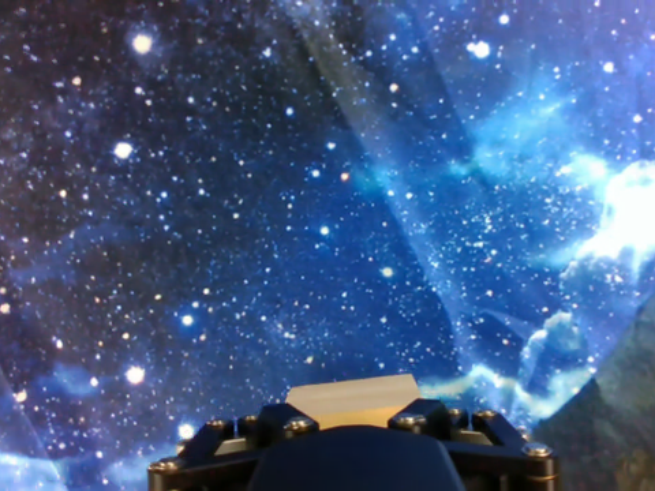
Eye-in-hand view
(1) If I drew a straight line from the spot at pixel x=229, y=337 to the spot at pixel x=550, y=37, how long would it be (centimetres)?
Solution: I'd say 21.5 centimetres.
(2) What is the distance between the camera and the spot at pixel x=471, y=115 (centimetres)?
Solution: Roughly 30.0 centimetres.
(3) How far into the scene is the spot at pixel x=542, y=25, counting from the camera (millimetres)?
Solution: Looks like 297 millimetres.
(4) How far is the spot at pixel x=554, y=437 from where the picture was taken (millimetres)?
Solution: The spot at pixel x=554, y=437 sits about 303 millimetres away.
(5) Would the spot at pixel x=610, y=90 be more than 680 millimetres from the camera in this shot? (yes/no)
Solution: no
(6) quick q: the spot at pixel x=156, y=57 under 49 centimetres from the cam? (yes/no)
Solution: yes
